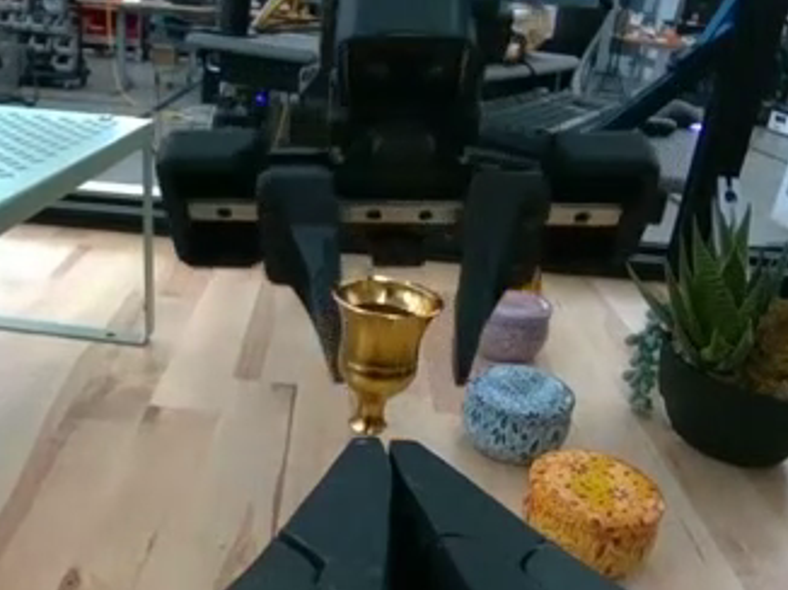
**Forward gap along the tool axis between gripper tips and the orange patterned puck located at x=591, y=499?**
21.9 cm

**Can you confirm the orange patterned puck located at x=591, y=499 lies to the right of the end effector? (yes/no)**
yes

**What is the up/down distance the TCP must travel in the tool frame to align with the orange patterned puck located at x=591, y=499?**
down by 14.0 cm

